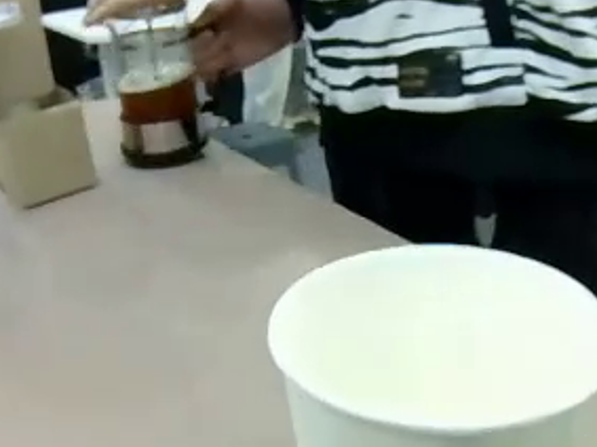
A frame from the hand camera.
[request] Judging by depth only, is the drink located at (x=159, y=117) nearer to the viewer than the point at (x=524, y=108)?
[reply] no
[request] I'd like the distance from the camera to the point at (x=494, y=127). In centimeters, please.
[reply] It's 63.6 centimeters away.
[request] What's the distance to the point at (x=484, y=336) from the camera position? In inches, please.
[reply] Approximately 8.9 inches.
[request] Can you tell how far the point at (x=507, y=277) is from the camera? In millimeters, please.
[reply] Around 219 millimeters.
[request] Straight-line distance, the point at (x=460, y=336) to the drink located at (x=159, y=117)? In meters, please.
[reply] It comes to 0.612 meters.
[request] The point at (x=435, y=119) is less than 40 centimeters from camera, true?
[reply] no
